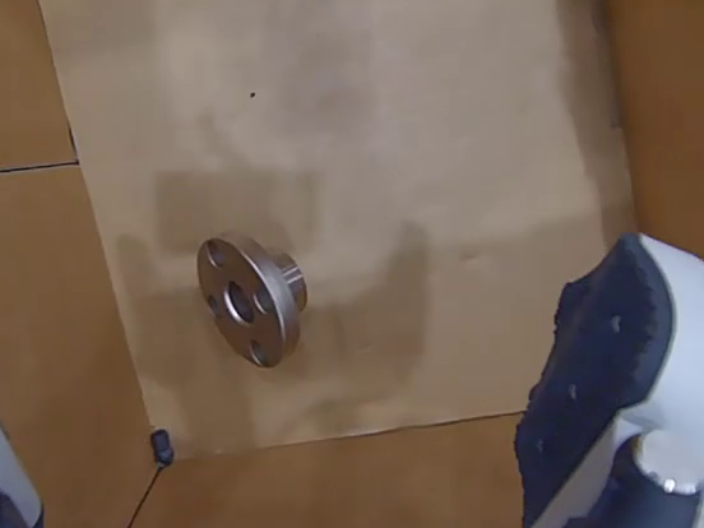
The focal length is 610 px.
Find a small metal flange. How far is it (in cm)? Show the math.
Pixel: (249, 297)
Opposite edges: (229, 237), (286, 357)
Size in the image = √((286 − 229)² + (357 − 237)²) = 133 px
True size ≈ 5.0 cm
Depth = focal length × true size / size in the image = 610 × 5.0 / 133 = 22.9 cm
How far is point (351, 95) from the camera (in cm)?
24.6
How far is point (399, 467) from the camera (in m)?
0.24
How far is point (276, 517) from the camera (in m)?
0.23
